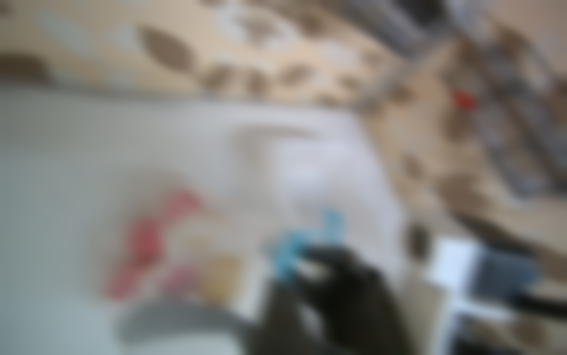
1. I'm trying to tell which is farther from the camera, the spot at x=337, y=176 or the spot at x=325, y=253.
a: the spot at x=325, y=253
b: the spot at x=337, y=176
b
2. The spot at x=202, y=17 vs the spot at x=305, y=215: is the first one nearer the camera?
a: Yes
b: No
a
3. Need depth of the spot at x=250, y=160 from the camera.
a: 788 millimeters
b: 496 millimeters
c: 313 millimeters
b
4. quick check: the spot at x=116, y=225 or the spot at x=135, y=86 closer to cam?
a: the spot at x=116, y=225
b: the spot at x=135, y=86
a
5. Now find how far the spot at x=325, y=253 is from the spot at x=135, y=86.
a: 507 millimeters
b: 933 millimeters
a
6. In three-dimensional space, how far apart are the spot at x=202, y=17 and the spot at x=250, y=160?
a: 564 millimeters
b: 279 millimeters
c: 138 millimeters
b
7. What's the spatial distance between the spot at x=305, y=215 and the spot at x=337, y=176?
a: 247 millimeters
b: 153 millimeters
b
